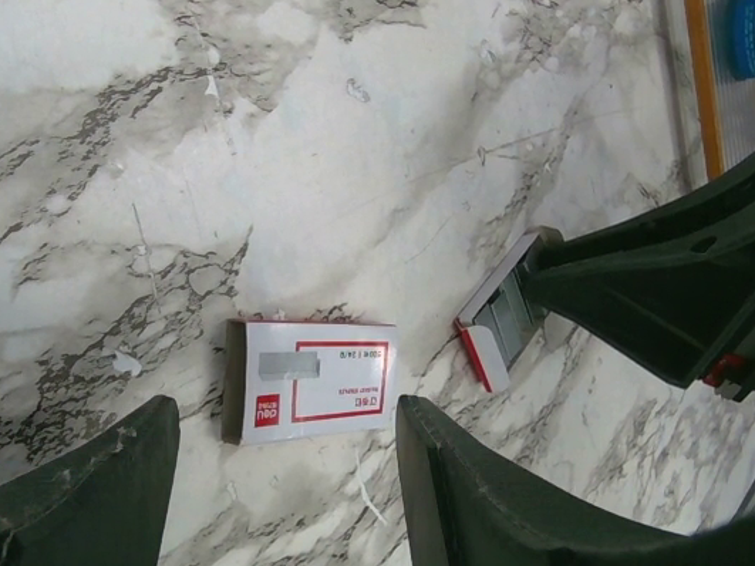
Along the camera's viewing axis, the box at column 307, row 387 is 20.6 cm out.
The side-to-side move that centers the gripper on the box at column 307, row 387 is 0.3 cm to the right.
